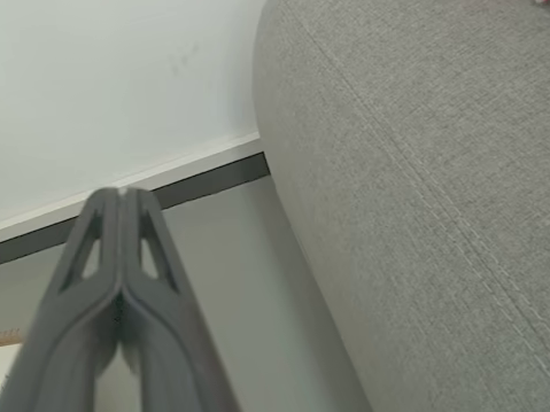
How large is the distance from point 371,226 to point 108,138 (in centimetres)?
45.2

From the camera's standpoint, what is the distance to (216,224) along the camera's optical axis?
2.410ft

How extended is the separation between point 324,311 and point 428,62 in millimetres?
366

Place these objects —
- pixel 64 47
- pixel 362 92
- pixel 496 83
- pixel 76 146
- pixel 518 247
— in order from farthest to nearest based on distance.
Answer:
pixel 76 146 > pixel 64 47 > pixel 362 92 > pixel 496 83 > pixel 518 247

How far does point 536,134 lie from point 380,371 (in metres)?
0.138

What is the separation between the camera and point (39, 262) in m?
0.737

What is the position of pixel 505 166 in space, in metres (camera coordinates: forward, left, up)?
(0.254, -0.091, 0.016)

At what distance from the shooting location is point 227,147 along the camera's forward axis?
0.718 meters

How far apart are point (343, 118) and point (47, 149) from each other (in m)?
0.449

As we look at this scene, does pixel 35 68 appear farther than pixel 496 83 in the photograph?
Yes

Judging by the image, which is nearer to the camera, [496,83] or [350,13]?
[496,83]

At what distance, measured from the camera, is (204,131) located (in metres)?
0.699

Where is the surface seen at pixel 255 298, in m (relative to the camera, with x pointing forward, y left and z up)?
(0.647, 0.025, -0.104)

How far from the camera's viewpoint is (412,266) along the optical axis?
27.1cm

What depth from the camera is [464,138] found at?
271 mm

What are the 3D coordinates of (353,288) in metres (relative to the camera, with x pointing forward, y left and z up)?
(0.327, -0.040, -0.045)

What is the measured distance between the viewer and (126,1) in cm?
55.8

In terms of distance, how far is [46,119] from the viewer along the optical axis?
620 millimetres

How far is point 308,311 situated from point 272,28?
1.032ft

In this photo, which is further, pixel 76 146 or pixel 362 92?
pixel 76 146

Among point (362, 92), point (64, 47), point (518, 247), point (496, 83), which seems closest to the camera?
point (518, 247)

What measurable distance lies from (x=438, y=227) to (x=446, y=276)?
0.021 metres

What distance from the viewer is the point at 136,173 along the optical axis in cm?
70.6
